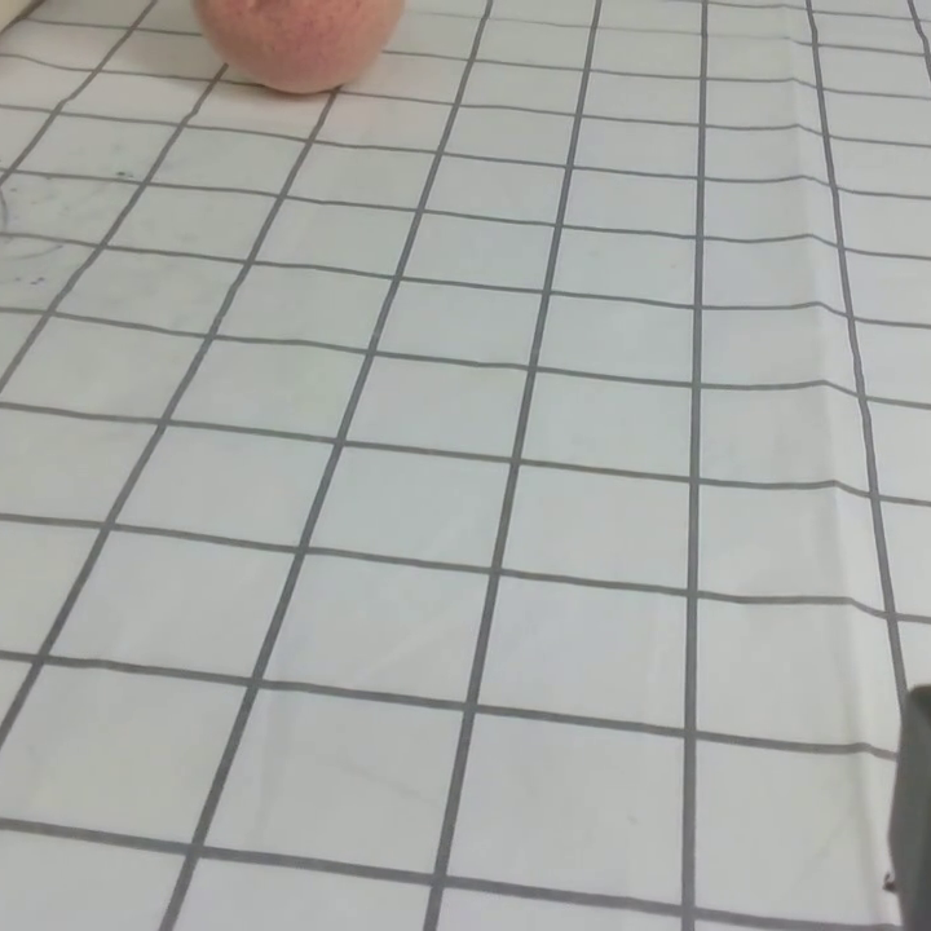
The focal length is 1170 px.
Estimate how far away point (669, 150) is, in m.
0.425
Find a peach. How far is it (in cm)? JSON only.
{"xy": [303, 43], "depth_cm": 41.7}
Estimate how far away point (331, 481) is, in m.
0.298
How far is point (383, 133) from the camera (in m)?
0.428
